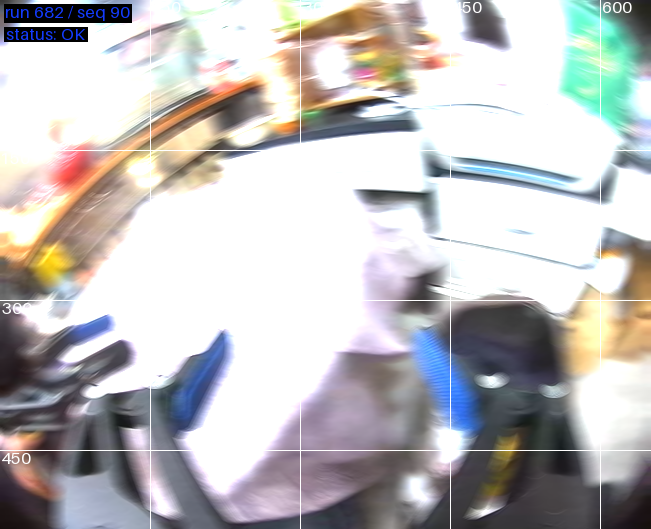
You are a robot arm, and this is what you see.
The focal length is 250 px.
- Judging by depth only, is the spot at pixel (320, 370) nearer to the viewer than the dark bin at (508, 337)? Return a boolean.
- true
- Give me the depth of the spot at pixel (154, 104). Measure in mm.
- 759 mm
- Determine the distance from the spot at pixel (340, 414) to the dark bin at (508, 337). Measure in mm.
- 357 mm
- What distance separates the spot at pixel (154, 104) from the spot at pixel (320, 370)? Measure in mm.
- 1264 mm
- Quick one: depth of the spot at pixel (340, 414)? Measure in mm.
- 178 mm
